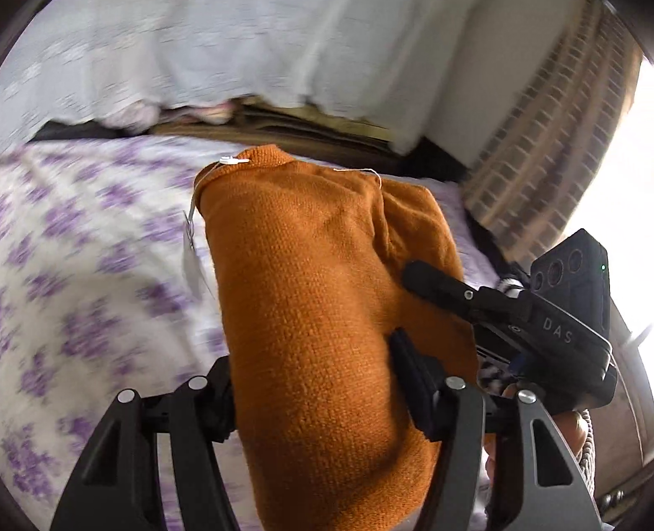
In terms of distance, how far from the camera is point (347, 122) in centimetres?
59.6

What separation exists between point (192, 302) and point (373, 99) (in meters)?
0.64

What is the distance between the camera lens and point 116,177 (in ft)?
0.83

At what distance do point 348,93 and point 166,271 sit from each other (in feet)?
1.80

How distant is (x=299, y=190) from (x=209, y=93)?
0.45 meters

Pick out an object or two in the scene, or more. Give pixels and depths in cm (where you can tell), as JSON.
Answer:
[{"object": "brick wall", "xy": [551, 137]}, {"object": "purple-flowered bedsheet", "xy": [78, 262]}, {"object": "folded orange knit garment", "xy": [313, 287], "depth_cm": 9.2}, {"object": "white price tag", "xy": [190, 254], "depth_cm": 26.0}, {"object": "white lace cover", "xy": [229, 49]}]

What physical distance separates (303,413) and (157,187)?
1.113 ft

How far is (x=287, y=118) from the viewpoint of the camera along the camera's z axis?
0.52 metres

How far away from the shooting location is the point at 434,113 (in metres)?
0.70

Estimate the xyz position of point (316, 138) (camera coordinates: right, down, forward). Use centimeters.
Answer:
(-2.7, -31.4, 58.6)

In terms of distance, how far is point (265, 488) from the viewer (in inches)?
2.25

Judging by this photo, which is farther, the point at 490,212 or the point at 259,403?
the point at 490,212

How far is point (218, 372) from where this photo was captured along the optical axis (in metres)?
0.09

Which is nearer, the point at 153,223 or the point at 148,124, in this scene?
the point at 153,223

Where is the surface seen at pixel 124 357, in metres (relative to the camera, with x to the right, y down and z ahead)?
(-0.171, 0.077, 0.157)

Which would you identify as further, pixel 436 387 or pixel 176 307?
pixel 176 307

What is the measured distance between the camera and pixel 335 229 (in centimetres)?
12.0

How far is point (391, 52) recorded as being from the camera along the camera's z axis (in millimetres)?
472
